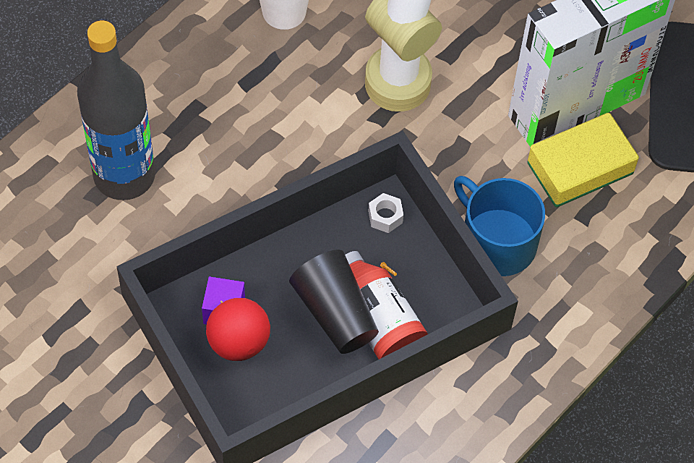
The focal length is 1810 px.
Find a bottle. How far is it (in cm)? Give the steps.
Position in the image: (115, 119)
Edges: (82, 116), (146, 104)
Span in pixels = √((146 - 82)² + (116 - 104)²) = 65 px
Physical span ≈ 7.4 cm
Distance = focal length × physical span / span in pixels = 1810 × 7.4 / 65 = 206.1 cm
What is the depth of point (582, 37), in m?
2.062
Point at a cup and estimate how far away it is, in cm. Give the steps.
Position in the image: (335, 300)
Edges: (312, 258), (357, 349)
Span in pixels = √((357 - 312)² + (349 - 258)²) = 102 px
Physical span ≈ 11.5 cm
Distance = focal length × physical span / span in pixels = 1810 × 11.5 / 102 = 204.1 cm
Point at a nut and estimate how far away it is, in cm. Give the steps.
Position in the image: (388, 204)
Edges: (386, 194), (386, 231)
Span in pixels = 231 - 194 = 37 px
Physical span ≈ 4.6 cm
Distance = focal length × physical span / span in pixels = 1810 × 4.6 / 37 = 225.0 cm
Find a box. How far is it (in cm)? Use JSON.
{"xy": [584, 61], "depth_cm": 211.8}
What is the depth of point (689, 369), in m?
2.902
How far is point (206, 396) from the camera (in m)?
2.072
